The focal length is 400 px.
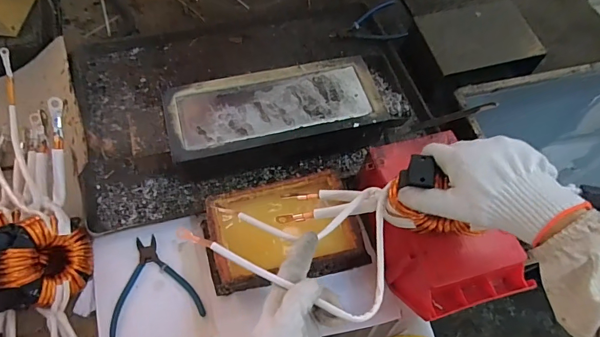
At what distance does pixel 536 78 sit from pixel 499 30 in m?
0.13

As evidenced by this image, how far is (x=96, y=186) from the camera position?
62.8cm

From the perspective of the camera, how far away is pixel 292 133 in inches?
24.44

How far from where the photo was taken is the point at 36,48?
737mm

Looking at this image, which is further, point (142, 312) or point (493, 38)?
point (493, 38)

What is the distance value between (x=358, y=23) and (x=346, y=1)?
0.09 meters

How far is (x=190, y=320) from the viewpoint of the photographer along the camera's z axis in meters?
0.54

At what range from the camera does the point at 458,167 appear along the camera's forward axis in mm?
388

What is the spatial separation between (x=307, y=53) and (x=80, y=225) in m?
0.52

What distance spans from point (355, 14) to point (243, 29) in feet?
0.78

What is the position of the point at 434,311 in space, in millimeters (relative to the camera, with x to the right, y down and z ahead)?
(167, 179, 497)

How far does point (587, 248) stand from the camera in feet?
1.02

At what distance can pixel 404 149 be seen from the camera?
0.58 m

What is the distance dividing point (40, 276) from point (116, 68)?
16.65 inches

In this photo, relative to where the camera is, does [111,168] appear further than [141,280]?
Yes

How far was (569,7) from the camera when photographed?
3.162ft

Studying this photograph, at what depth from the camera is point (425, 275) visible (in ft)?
1.61

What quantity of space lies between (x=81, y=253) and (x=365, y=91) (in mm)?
499

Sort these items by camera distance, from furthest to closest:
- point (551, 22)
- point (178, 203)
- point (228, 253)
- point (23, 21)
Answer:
point (551, 22) > point (23, 21) > point (178, 203) > point (228, 253)

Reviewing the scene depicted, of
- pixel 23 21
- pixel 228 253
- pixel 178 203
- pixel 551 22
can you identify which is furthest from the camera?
pixel 551 22

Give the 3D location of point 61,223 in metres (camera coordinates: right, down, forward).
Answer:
(-0.325, 0.076, 0.528)

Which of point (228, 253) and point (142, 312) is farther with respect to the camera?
point (142, 312)

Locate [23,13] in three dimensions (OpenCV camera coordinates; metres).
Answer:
(-0.512, -0.286, 0.732)
